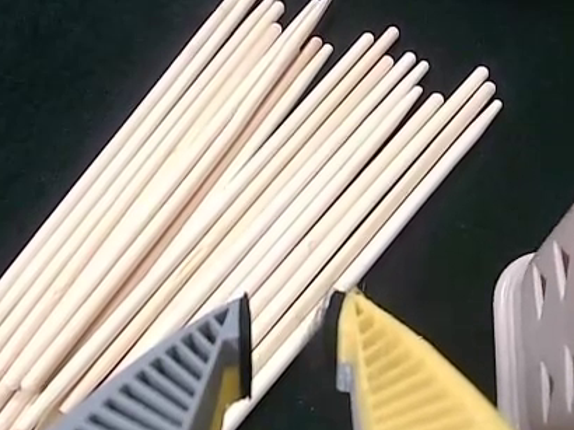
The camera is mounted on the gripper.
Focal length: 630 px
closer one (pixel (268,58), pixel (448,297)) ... pixel (448,297)
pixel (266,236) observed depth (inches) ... 8.6
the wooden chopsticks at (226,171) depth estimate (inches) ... 9.3
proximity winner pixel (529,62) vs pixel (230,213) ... pixel (230,213)
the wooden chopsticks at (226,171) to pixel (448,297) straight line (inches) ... 3.6
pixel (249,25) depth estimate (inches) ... 10.8
